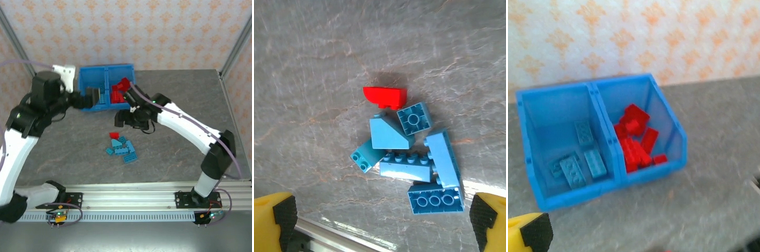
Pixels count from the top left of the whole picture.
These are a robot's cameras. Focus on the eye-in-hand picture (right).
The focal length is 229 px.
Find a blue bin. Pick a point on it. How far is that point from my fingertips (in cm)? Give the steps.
Where the fingertips would meet: at (661, 223), depth ≈ 9.4 cm
Blue bin: at (607, 186), depth ≈ 44.3 cm
Forward = object depth - fingertip depth = 44.3 - 9.4 = 34.9 cm
Right of the fingertips ≈ -10.1 cm
Down from the fingertips ≈ 5.6 cm
Total distance = sqrt(forward^2 + right^2 + down^2) = sqrt(34.9^2 + (-10.1)^2 + 5.6^2) = 36.8 cm
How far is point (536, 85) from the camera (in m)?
0.576
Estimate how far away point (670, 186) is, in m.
0.530
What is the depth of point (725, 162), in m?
0.601
